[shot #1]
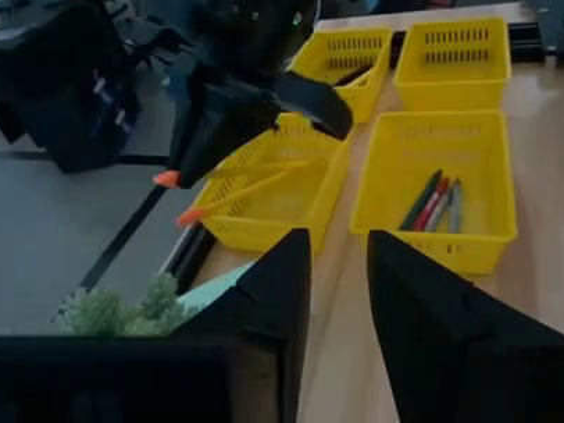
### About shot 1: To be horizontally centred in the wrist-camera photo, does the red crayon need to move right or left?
Left

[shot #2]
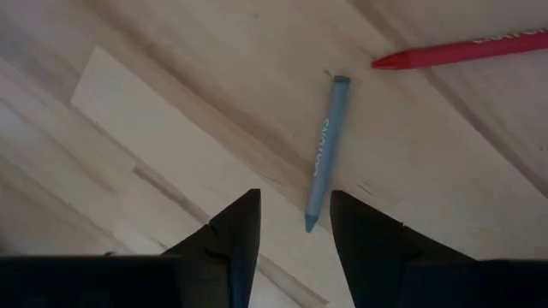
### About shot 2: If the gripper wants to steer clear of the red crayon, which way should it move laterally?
Left

